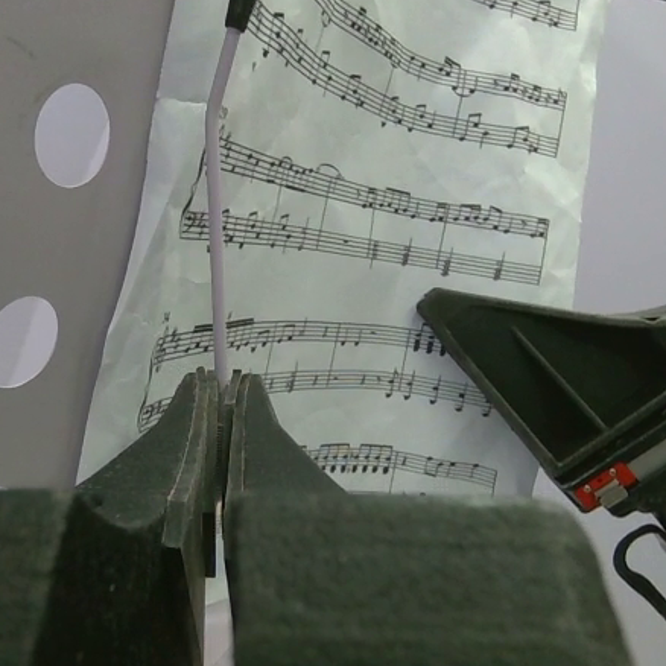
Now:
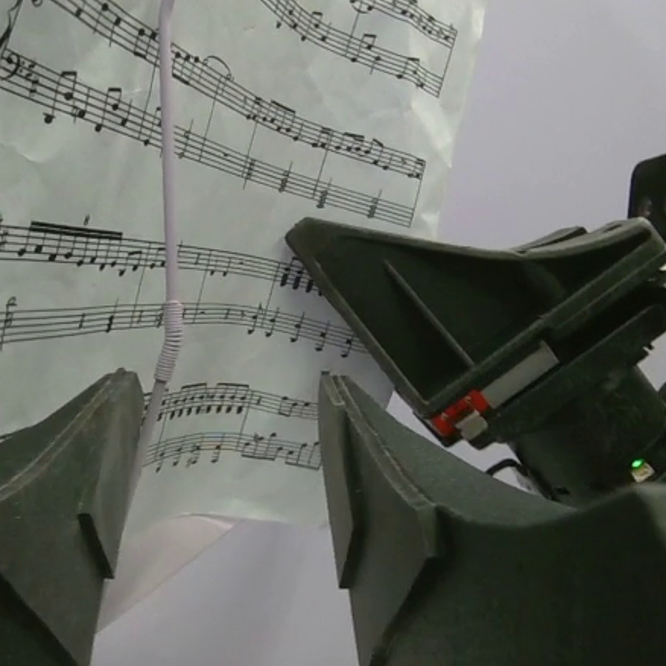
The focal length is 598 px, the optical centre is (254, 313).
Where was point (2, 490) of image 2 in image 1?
on the gripper
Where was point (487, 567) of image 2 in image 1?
on the gripper
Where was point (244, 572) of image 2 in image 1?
hidden
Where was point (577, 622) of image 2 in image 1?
on the gripper
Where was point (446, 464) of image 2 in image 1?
on the gripper
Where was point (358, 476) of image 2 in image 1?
on the gripper
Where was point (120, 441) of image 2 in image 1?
on the gripper
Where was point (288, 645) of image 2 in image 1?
out of view
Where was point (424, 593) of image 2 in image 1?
on the gripper
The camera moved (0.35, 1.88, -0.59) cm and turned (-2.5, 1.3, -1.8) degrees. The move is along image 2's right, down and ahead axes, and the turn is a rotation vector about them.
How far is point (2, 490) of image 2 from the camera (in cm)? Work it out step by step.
Same point in image 1: it moves with the camera, so can't triangulate
Depth ≈ 7.7 cm
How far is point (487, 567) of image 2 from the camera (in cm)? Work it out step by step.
Same point in image 1: it moves with the camera, so can't triangulate
Depth ≈ 5.1 cm
